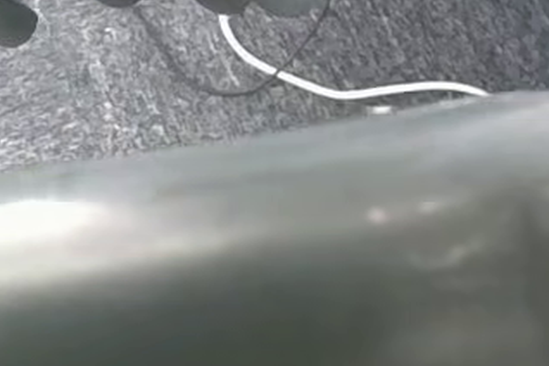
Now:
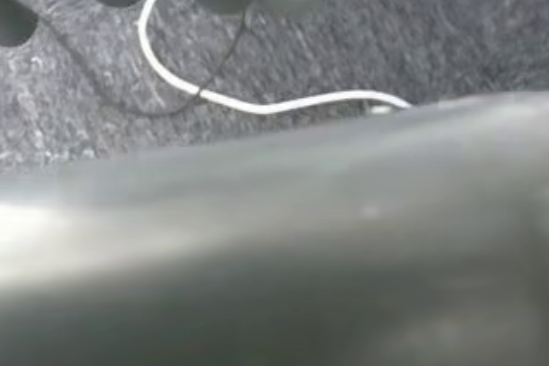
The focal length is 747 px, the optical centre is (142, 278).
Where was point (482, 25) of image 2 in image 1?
out of view
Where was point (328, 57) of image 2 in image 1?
[414, 45]
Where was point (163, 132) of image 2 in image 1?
[235, 111]
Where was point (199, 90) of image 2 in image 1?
[276, 71]
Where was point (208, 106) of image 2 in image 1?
[284, 88]
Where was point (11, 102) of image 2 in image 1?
[82, 72]
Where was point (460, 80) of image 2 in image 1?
out of view
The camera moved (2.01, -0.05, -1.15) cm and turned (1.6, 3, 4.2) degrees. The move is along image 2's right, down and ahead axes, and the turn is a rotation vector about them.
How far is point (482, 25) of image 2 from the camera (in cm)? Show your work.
Match in image 1: out of view, so can't triangulate
Estimated depth: about 68.6 cm
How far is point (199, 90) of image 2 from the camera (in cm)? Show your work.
Match in image 1: (276, 71)
Lens distortion: small
Corrected for the turn = (276, 71) rotated by (-1.6, -3, -4.2) degrees = (221, 87)
Shift in x = 221 - 199 = 22 px
Pixels from centre = 221 - 142 = 79 px
Depth = (focal length * move right - pixels from centre * move ahead) / shift = (747 * 2.01 - 79 * (-1.15)) / 22 = (1501.47 - (-90.85)) / 22 = 1592.32 / 22 = 72.4 cm
